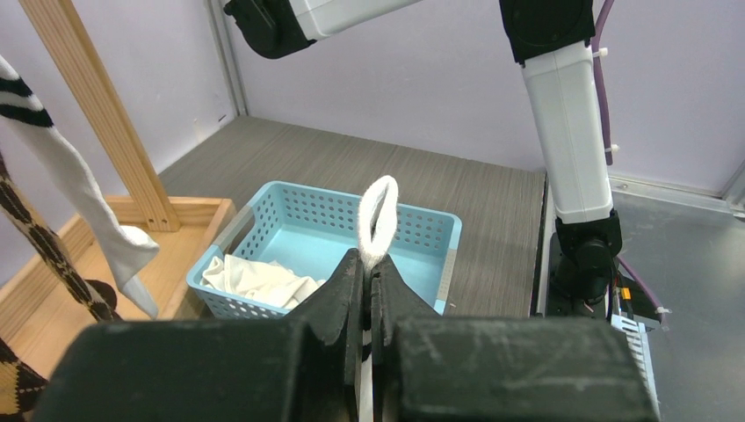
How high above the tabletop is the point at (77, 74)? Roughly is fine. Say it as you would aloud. twenty-seven centimetres
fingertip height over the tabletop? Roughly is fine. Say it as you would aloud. thirty-two centimetres
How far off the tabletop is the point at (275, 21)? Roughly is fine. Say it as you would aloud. thirty-three centimetres
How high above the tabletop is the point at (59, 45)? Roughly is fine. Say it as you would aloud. thirty centimetres
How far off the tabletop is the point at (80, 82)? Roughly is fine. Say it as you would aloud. twenty-six centimetres
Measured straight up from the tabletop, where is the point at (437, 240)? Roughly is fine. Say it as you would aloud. four centimetres
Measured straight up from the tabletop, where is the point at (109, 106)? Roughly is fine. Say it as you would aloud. twenty-three centimetres
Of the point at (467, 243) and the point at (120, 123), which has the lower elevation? the point at (467, 243)
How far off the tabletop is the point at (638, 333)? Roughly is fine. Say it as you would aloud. zero centimetres
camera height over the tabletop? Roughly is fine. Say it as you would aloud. forty-three centimetres
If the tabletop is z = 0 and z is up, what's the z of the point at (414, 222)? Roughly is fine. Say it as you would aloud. six centimetres
